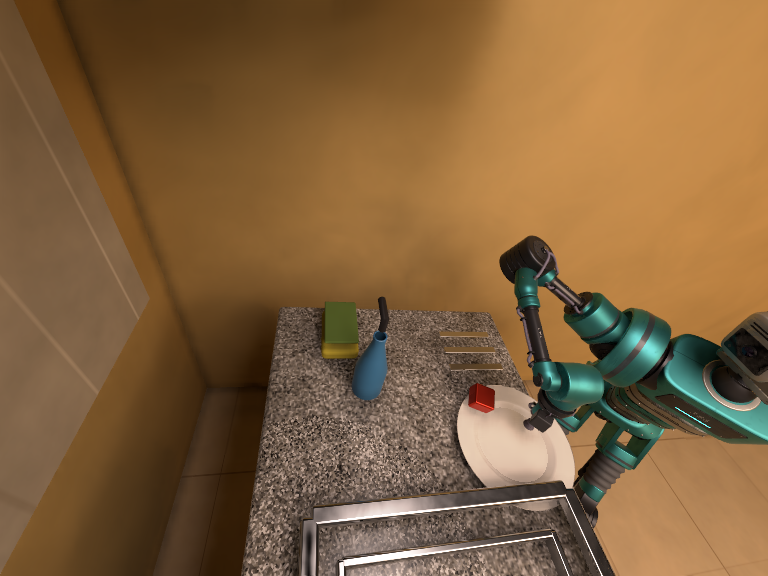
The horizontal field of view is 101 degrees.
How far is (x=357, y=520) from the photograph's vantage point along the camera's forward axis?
516mm

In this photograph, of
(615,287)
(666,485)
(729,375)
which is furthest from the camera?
(666,485)

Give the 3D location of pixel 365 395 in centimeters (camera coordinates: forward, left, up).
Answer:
(70.4, 4.1, -23.7)

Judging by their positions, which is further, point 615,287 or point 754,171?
point 615,287

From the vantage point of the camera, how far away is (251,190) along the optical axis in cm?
91.7

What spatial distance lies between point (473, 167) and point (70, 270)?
0.948m

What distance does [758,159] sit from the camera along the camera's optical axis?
1.062 meters

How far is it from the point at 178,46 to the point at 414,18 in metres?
0.508

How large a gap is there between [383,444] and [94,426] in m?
0.704

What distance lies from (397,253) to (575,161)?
2.050 ft

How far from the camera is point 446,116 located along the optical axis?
0.844 meters

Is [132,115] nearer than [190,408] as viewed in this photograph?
Yes

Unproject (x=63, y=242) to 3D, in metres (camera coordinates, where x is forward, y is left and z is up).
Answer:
(0.494, 0.496, 0.070)

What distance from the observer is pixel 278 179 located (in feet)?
2.968

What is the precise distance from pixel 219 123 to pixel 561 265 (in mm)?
1279

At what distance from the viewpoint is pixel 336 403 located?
27.57 inches

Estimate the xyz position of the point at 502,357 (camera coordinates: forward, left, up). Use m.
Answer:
(0.880, -0.327, -0.192)

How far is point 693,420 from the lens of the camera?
2.308ft

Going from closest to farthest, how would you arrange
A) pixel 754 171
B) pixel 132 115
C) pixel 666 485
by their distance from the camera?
pixel 132 115 < pixel 754 171 < pixel 666 485

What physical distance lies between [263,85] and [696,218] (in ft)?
5.104

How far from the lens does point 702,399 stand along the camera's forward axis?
648mm

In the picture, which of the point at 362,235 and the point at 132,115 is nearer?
the point at 132,115

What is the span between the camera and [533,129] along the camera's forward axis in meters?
0.897
